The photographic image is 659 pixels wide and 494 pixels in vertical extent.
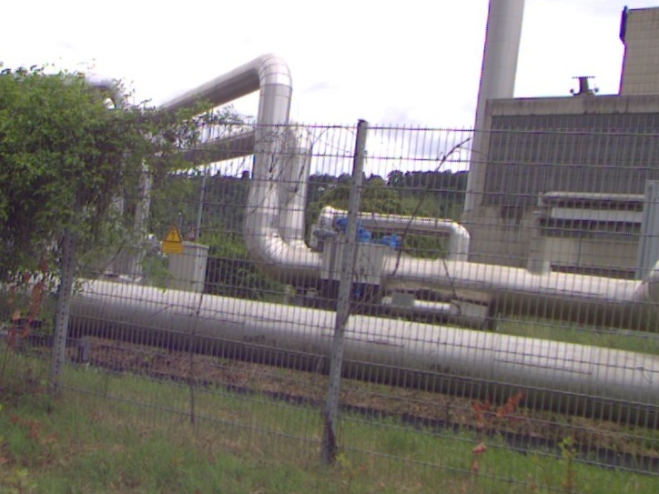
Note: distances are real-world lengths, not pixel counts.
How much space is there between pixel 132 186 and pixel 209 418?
6.59ft

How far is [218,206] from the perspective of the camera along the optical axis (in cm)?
697

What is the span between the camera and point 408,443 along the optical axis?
7358mm

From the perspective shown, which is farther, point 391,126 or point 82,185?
point 82,185

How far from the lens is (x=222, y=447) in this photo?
265 inches

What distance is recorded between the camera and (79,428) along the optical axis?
6589mm

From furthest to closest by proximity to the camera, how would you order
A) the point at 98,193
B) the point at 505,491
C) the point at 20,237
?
the point at 20,237
the point at 98,193
the point at 505,491

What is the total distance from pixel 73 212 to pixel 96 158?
19.9 inches

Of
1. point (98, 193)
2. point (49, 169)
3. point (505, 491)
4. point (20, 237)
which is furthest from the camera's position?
point (20, 237)

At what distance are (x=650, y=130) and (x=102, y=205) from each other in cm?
417

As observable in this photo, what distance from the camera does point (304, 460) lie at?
6.61 meters

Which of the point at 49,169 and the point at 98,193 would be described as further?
the point at 98,193

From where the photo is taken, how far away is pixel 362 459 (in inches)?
261

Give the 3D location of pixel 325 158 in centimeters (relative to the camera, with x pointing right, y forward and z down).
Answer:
(-5, 659, -61)

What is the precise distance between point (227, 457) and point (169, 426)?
80cm

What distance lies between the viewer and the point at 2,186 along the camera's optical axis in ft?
24.4

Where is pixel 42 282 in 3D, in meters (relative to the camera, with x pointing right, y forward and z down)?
(-2.44, 7.38, 0.29)

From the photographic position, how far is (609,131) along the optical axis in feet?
19.8

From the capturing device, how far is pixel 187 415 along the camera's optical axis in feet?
23.9

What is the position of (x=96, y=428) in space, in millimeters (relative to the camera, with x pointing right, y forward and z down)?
(-1839, 6888, 1388)

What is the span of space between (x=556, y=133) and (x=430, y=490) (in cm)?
241

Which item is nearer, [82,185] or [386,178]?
[386,178]

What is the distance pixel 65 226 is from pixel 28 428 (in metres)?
1.74
